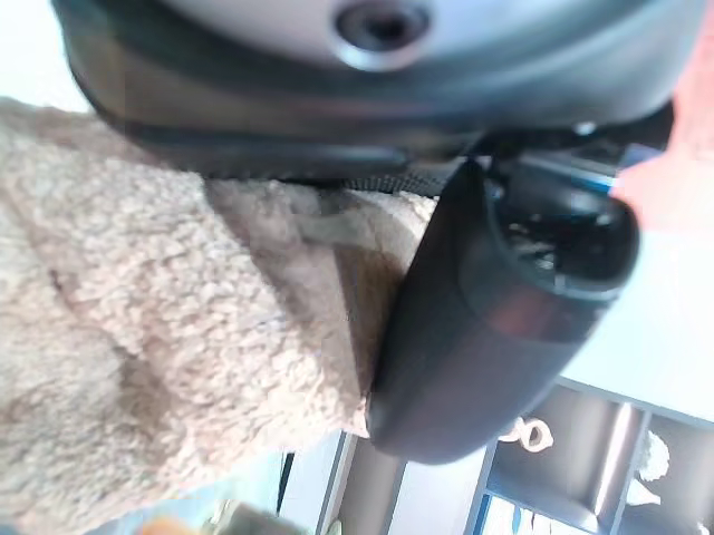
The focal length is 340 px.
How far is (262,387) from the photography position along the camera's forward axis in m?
0.066

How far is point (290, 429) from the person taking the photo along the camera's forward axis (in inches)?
2.65

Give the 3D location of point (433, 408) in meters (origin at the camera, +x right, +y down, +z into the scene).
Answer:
(0.012, 0.026, 0.069)

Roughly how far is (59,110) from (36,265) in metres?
0.031

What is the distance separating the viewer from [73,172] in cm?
6.5

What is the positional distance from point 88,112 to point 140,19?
0.038 m

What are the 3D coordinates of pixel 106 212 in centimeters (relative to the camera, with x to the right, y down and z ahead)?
(-5.2, -1.3, 6.5)

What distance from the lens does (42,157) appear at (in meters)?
0.063

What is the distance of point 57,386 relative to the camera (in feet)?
0.209

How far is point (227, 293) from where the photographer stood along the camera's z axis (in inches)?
2.64

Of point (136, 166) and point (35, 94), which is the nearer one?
point (136, 166)

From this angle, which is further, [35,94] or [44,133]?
[35,94]

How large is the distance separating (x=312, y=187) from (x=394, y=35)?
36 millimetres

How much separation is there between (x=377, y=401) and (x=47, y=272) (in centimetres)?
6.9

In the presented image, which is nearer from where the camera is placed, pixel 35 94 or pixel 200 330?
pixel 200 330

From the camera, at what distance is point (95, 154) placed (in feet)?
0.215

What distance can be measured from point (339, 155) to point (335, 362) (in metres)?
0.040

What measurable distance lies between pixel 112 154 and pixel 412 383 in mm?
75

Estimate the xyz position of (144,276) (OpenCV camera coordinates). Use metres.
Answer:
(-0.044, -0.001, 0.066)

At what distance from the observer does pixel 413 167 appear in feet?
0.215

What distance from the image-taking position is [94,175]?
6.5cm
